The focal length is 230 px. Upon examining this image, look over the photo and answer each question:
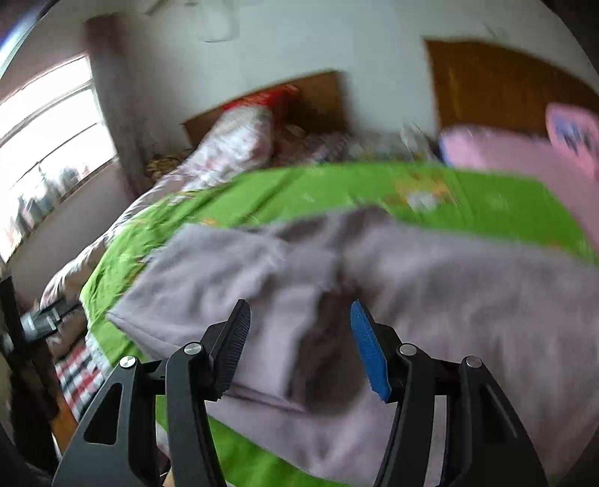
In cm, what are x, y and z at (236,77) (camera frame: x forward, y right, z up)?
(140.4, -49.0, 133.0)

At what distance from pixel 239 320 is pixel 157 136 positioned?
276.6 cm

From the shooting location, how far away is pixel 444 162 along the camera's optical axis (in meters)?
0.956

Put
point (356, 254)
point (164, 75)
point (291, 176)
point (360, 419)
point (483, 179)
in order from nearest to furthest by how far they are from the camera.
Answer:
point (360, 419), point (356, 254), point (483, 179), point (291, 176), point (164, 75)

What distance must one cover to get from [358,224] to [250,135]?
3.750 ft

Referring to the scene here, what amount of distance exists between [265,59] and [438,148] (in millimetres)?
1326

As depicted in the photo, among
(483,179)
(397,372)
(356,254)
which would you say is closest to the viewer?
(397,372)

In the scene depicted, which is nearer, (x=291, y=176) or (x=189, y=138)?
(x=291, y=176)

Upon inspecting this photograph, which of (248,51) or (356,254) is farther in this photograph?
(248,51)

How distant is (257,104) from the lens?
1258 millimetres

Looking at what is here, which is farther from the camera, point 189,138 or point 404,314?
point 189,138

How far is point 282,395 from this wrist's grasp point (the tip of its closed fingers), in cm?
6.0

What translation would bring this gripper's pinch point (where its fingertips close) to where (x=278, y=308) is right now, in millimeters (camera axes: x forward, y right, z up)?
(57, -19, -13)

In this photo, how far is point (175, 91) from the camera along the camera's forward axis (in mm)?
1591

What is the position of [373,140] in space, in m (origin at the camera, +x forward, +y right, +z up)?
(1.266, 0.454, 0.660)

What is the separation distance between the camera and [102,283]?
41.5 cm

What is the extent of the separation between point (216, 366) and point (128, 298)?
0.894 feet

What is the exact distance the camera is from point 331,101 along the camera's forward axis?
4.321 feet

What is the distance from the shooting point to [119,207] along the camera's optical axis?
1.722 meters

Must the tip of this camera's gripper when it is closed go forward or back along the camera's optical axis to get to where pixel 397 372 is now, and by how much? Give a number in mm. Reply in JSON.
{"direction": "back", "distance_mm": 60}

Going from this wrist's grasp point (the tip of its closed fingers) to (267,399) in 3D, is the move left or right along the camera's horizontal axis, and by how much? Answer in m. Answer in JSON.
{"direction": "left", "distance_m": 0.022}

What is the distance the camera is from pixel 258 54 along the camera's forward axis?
1.230 metres

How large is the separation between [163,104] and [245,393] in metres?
2.570

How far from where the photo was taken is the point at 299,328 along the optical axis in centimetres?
17.0

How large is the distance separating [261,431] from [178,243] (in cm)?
28.9

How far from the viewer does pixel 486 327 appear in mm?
139

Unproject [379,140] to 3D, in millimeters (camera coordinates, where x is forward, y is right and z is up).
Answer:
(1249, 488, 656)
